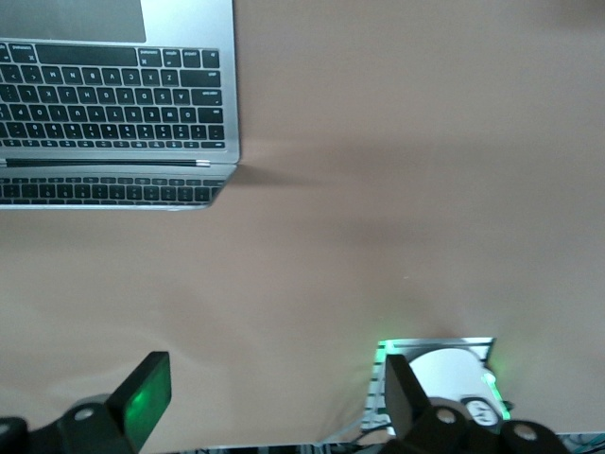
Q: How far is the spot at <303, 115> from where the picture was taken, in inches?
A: About 16.1 inches.
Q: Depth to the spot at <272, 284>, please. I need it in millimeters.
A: 512 millimeters or so.
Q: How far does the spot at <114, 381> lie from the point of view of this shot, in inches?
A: 22.8 inches, roughly.
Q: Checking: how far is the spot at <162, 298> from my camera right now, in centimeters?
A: About 50.9 centimeters from the camera.
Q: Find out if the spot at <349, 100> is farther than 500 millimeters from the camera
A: Nope.
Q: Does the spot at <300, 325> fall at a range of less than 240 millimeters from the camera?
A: Nope.
